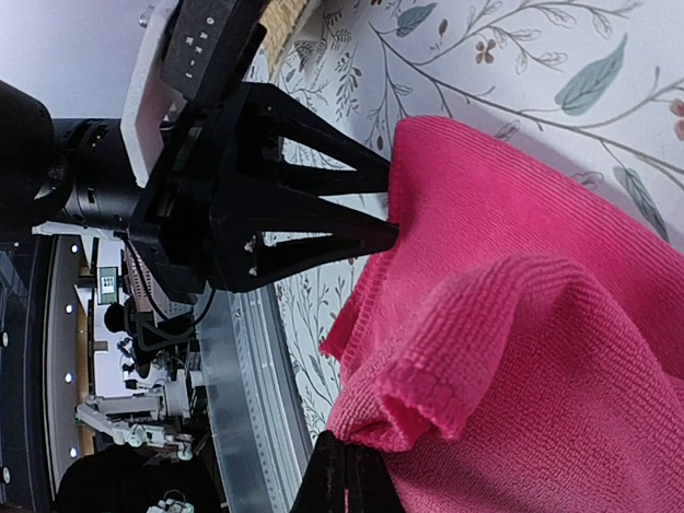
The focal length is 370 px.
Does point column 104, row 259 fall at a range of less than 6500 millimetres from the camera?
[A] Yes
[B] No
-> A
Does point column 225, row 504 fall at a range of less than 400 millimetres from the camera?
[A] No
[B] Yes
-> A
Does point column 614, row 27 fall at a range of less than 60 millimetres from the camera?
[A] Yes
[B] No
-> B
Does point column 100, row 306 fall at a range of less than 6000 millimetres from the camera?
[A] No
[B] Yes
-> B
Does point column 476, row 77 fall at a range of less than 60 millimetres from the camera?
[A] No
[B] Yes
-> A
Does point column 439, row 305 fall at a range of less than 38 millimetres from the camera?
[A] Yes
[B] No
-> B
